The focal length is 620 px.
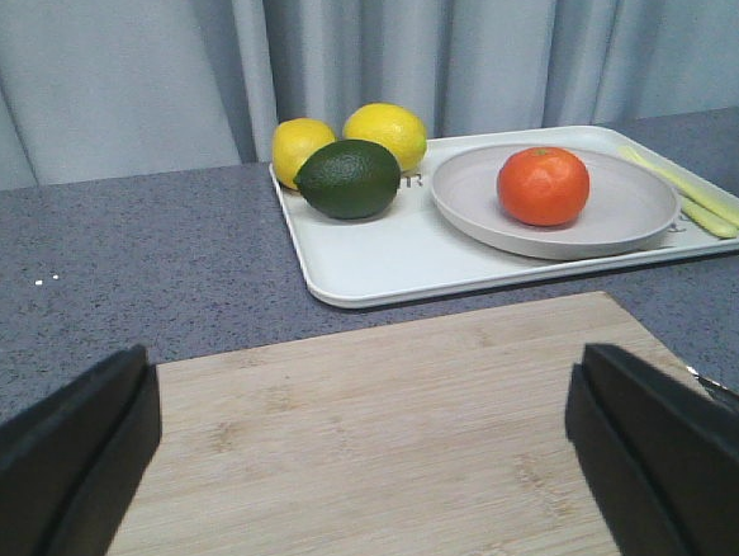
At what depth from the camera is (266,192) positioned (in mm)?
558

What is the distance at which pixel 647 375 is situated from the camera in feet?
0.323

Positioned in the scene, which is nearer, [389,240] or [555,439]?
[555,439]

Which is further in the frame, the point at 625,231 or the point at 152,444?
the point at 625,231

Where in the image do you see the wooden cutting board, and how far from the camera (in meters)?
[387, 448], 0.296 meters

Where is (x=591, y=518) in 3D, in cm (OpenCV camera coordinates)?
(9.2, 9.9, 26.9)

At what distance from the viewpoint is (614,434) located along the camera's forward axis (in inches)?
4.03

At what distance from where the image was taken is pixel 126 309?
0.408m

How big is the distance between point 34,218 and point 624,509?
20.54 inches

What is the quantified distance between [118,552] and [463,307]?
0.796 feet

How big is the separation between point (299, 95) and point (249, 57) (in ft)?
0.234

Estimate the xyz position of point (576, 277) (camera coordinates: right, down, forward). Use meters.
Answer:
(0.147, -0.001, 0.449)

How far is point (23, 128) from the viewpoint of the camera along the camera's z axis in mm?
544

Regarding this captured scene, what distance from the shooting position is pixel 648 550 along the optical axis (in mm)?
95

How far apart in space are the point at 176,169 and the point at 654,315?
432 millimetres

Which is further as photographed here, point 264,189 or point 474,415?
point 264,189

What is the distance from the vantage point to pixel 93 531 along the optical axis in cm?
9.4

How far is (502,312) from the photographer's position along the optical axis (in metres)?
0.387
